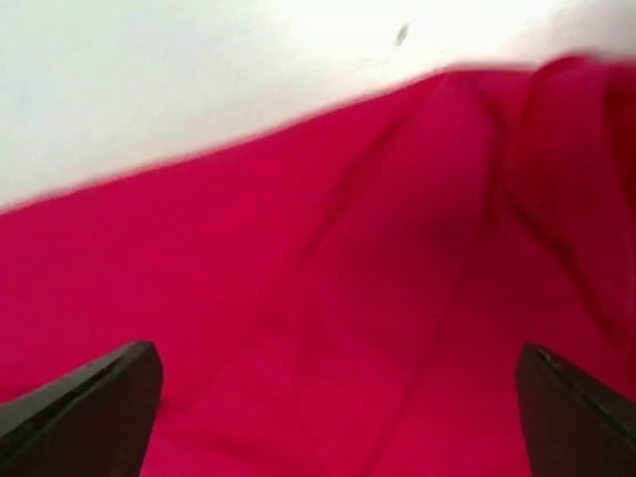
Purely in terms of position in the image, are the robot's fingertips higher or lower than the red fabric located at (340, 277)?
lower
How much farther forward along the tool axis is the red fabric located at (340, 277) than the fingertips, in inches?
3.6 inches
